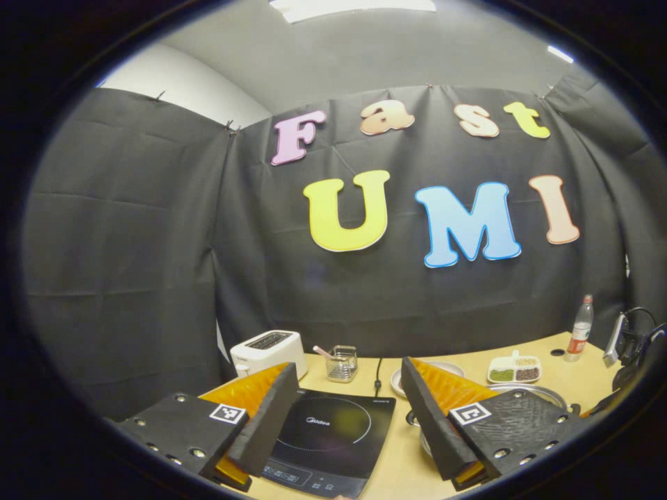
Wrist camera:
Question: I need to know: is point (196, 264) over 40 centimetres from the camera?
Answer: yes

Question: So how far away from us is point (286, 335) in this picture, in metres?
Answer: 0.658

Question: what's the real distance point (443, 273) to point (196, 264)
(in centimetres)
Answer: 104.6

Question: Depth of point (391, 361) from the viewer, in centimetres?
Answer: 67.5

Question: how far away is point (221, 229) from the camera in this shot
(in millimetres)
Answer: 1024

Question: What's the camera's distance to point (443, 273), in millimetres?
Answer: 700

